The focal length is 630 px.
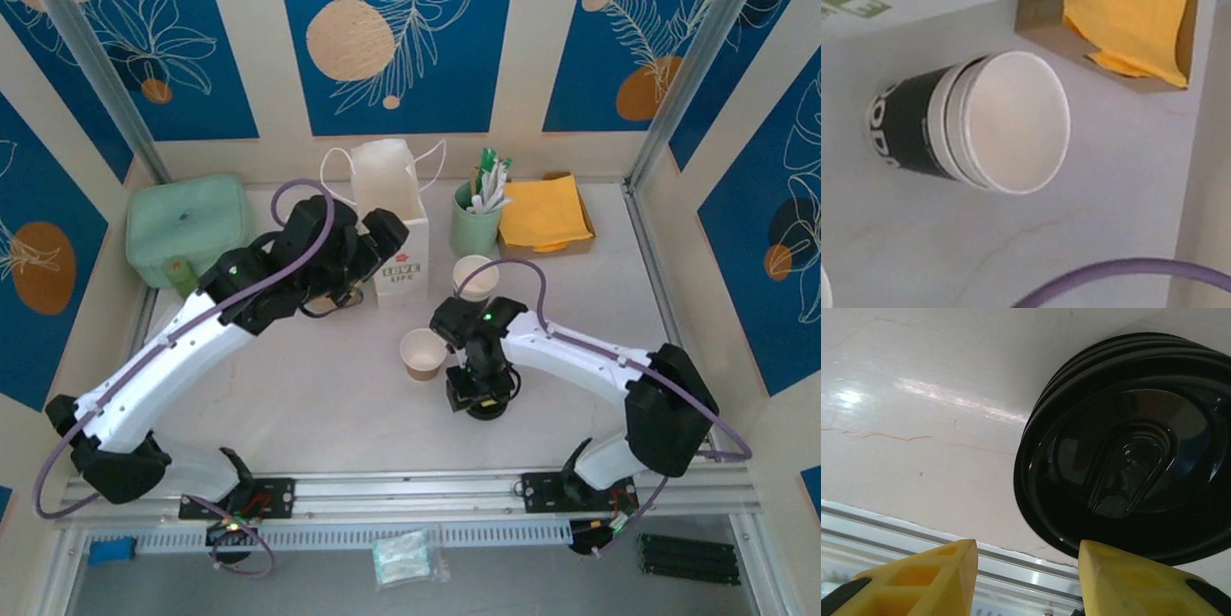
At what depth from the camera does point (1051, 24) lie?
1.720 ft

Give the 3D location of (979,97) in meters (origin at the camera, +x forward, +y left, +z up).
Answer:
(0.358, 0.027, 0.033)

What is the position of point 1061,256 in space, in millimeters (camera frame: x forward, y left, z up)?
(605, -35, -97)

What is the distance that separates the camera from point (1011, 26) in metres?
0.555

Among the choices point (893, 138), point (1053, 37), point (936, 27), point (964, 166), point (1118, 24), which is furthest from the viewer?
point (1118, 24)

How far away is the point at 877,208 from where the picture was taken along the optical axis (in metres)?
0.463

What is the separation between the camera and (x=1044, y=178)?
39.7 cm

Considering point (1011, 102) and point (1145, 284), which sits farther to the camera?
point (1145, 284)

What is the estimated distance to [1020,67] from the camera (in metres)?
0.385

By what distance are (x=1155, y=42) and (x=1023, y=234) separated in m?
0.248

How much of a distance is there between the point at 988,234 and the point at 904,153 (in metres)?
0.149

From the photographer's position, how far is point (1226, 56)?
865 millimetres

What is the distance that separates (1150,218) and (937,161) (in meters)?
0.385

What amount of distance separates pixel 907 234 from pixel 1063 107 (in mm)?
163

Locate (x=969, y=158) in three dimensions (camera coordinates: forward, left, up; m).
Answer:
(0.360, 0.032, -0.002)

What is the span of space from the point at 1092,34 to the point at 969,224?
20.0 cm

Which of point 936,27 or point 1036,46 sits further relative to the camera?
point 1036,46

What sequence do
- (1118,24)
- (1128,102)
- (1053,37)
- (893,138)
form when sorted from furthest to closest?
(1128,102) → (1118,24) → (1053,37) → (893,138)

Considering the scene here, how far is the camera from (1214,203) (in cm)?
81.1

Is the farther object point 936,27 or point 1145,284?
point 1145,284

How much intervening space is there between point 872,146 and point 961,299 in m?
0.151

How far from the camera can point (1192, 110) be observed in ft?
2.540

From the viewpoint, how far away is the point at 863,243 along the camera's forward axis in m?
0.455
